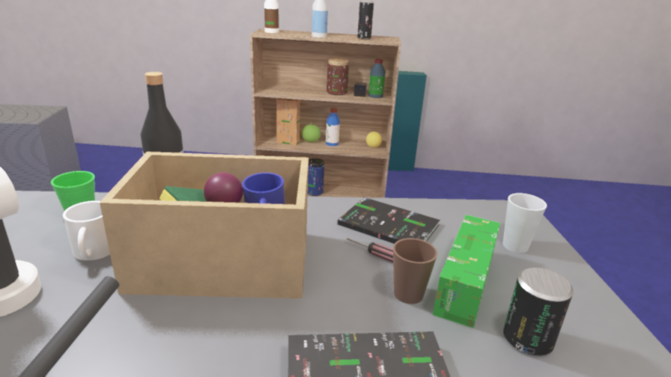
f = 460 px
From the camera's point of view, is the box @ 466,271 or the cup @ 74,192 farther away?

the cup

Which is further off, the point at 221,287 or the point at 637,262?

the point at 637,262

I want to know how far the mug @ 86,231 is from the camera. Use centimeters.

79.9 cm

Say the depth of the point at 280,190. Use centimeters.

77.3 cm

Please tell me whether the point at 454,303 or the point at 37,201 is farther from the camera.

the point at 37,201

